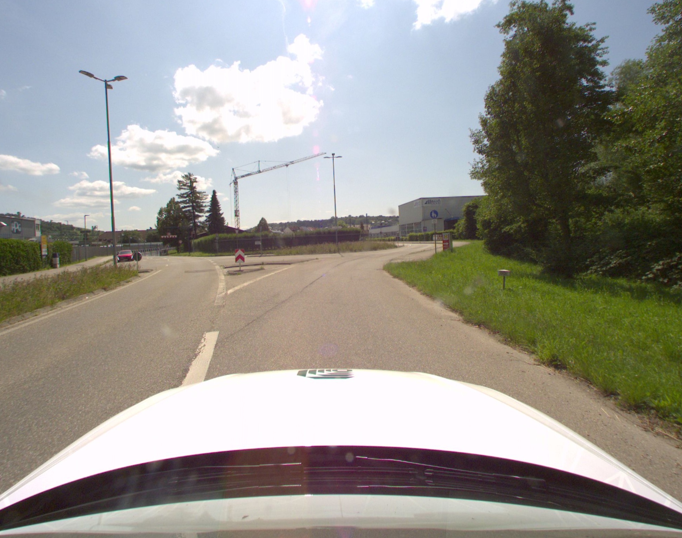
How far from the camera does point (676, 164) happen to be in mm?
13515

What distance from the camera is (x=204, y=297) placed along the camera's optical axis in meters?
9.72

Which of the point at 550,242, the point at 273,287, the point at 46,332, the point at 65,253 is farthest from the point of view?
the point at 65,253

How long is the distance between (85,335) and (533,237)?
2487 centimetres

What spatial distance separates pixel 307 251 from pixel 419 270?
828 inches

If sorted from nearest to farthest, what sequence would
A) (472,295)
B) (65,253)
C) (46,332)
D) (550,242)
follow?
1. (46,332)
2. (472,295)
3. (550,242)
4. (65,253)

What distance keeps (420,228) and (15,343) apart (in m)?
73.9

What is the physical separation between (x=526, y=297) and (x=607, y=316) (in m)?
2.33

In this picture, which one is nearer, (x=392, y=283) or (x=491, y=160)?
(x=392, y=283)

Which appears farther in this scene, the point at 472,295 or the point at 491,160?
the point at 491,160

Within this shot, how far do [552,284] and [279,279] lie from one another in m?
9.67

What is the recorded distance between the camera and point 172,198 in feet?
243

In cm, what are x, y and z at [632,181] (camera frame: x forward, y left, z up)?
(1526, -1258, 381)

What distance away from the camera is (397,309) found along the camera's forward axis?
770 cm

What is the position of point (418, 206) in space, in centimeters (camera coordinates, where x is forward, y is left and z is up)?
(7523, -1682, 1375)

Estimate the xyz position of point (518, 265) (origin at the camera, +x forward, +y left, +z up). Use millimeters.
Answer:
(19283, -9644, 265)

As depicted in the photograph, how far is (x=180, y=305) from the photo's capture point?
8.60 metres

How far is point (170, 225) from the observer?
73247 mm

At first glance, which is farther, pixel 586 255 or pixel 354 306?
pixel 586 255

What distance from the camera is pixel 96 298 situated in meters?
10.3

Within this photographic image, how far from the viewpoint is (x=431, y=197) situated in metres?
73.1

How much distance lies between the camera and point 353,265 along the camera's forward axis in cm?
2100

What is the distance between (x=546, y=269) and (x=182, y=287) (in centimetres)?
1426
